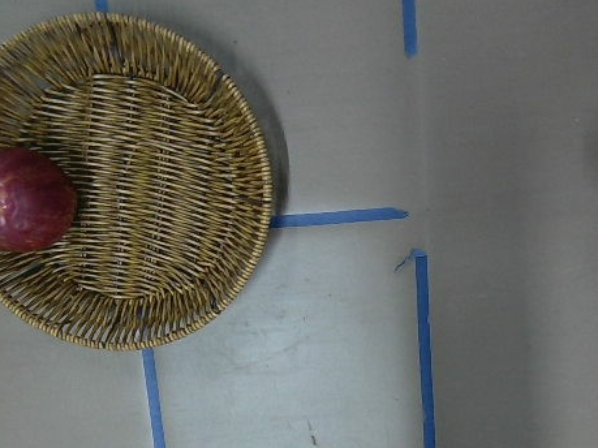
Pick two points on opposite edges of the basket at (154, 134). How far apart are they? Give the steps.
True span ~ 25.1 cm
Edge pixels: (78, 15), (143, 347)
Span in the image = sqrt((143 - 78)**2 + (347 - 15)**2) = 338 px
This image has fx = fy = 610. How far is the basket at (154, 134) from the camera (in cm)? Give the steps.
Depth = focal length * true span / span in the image = 610 * 25.1 / 338 = 45.3 cm
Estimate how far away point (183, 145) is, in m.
0.485
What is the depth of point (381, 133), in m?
0.486
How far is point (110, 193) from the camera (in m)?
0.493
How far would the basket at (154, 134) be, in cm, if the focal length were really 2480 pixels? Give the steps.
Depth = focal length * true span / span in the image = 2480 * 25.1 / 338 = 184.2 cm
